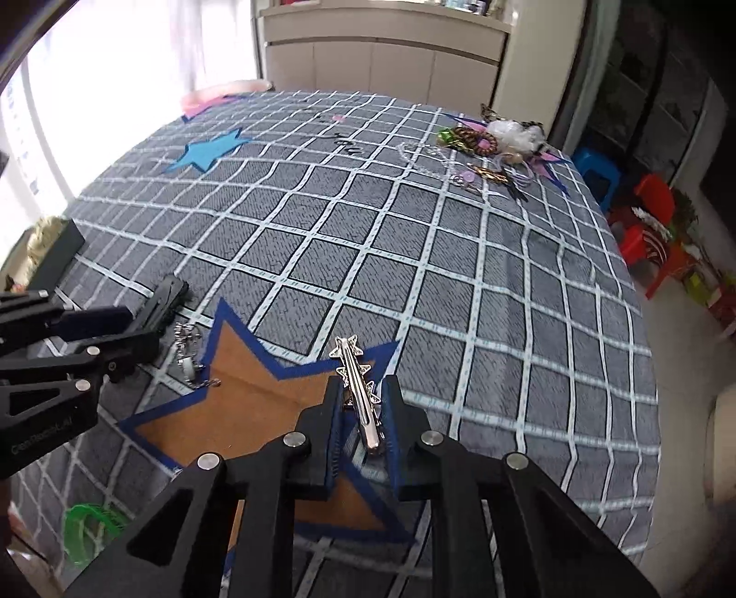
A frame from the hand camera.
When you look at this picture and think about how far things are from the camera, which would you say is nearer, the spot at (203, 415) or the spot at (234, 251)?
the spot at (203, 415)
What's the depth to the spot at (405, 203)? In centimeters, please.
21.7 cm
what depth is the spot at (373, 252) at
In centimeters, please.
18.4 cm
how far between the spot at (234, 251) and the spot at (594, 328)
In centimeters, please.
27.6 cm
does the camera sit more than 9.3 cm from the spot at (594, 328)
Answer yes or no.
yes
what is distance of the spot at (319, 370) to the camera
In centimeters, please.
14.0 cm
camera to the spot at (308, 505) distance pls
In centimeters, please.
10.4 cm
